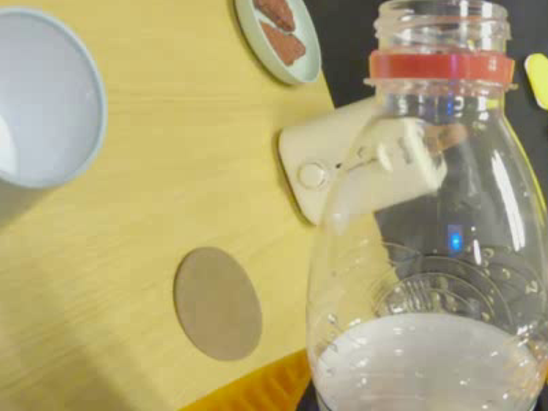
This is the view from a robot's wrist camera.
Of the round brown coaster at (218, 303) and the small dish at (280, 19), which has the smaller depth? Answer: The round brown coaster.
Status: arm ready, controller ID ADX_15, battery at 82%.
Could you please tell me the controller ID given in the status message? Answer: ADX_15
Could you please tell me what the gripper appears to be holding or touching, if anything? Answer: It appears to be holding a clear plastic bottle with a red ring around its neck.
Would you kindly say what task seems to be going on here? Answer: Handling a clear bottle
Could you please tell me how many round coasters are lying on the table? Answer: There is one round coaster on the table.
